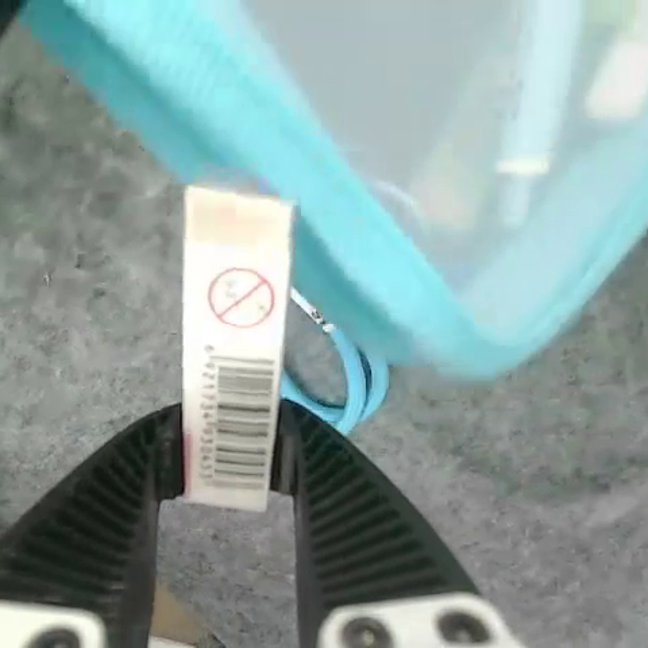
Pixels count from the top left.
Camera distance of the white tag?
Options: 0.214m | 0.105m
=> 0.105m
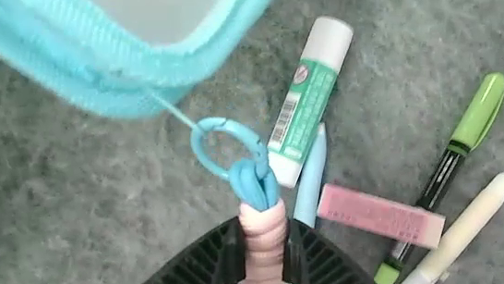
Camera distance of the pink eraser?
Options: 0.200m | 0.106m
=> 0.200m
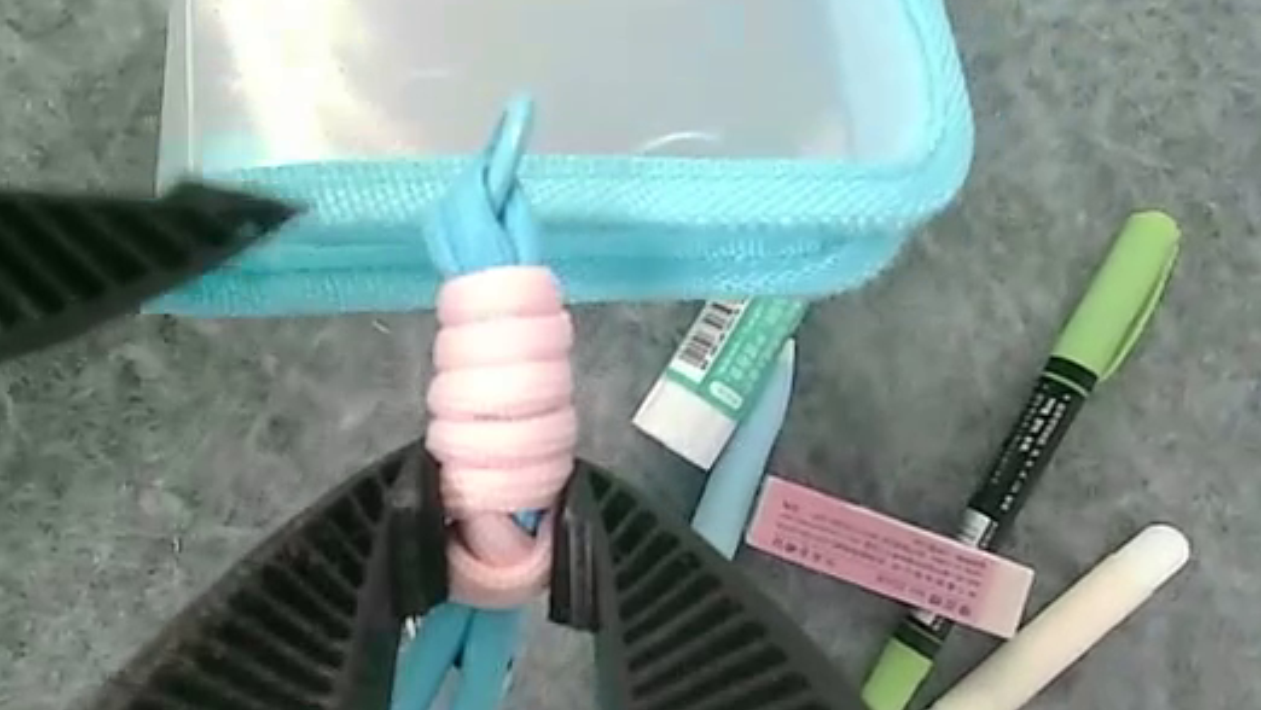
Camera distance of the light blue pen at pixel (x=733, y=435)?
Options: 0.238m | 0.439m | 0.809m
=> 0.238m
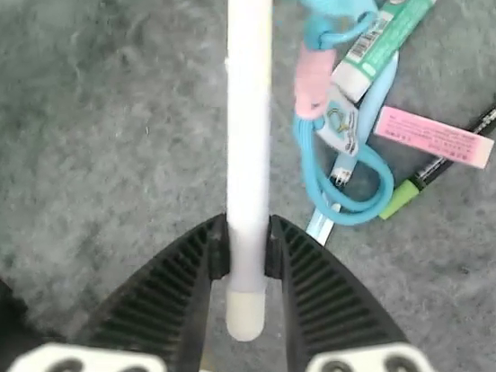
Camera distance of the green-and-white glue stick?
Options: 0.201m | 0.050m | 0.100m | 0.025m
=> 0.201m
